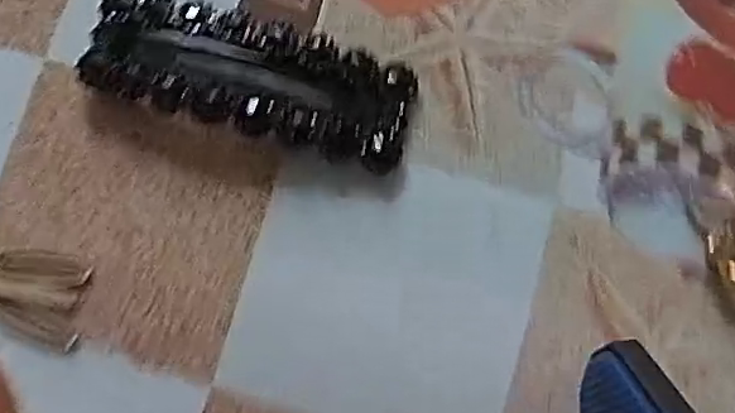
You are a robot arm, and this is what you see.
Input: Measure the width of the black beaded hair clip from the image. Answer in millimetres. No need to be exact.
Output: The black beaded hair clip: about 27 mm.
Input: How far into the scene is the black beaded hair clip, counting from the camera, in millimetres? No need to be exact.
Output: Close to 186 mm.
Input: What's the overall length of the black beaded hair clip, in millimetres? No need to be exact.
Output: It comes to about 80 mm.
